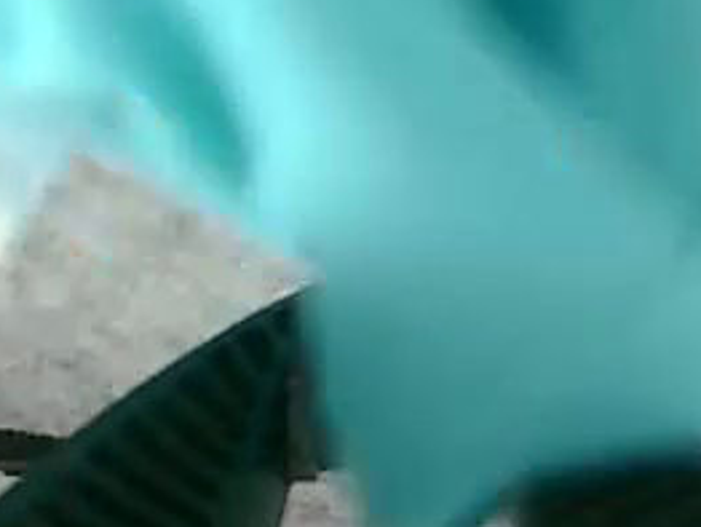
- the spot at pixel 137,300 z distance from camera: 20 cm
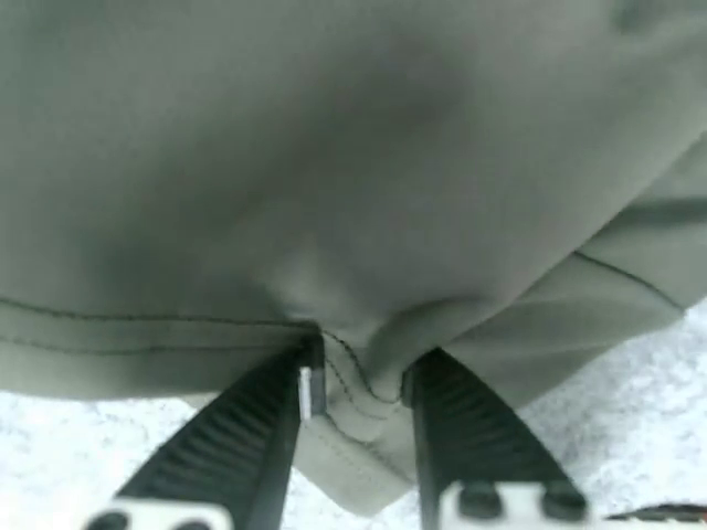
- the spot at pixel 637,116 z distance from camera: 10 cm
